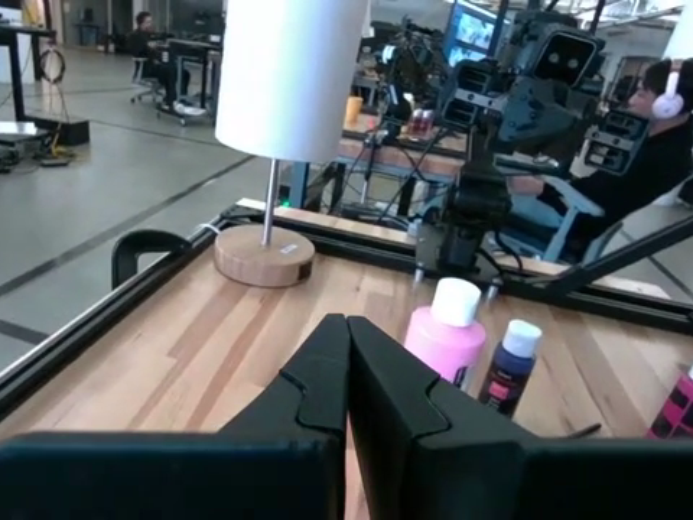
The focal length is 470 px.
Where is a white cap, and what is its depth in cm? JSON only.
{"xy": [455, 301], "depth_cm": 29.5}
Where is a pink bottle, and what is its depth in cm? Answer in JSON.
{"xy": [446, 334], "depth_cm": 29.5}
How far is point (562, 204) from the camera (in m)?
1.96
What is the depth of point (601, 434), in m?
0.43
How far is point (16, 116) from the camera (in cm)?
396.3
